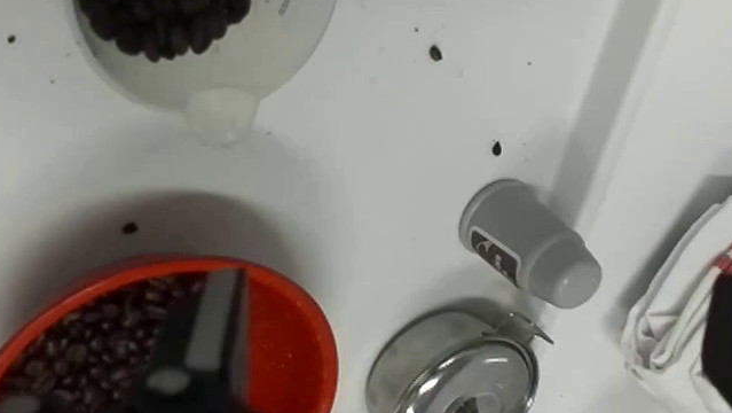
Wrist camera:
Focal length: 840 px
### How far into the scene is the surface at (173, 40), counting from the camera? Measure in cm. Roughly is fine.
27 cm.

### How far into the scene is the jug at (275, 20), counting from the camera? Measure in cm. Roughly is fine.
28 cm.

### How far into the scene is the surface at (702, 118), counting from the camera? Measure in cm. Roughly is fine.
52 cm.

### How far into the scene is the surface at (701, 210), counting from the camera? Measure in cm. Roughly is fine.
56 cm.

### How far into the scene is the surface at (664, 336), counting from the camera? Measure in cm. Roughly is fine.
55 cm.

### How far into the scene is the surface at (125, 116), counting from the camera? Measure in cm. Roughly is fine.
33 cm.

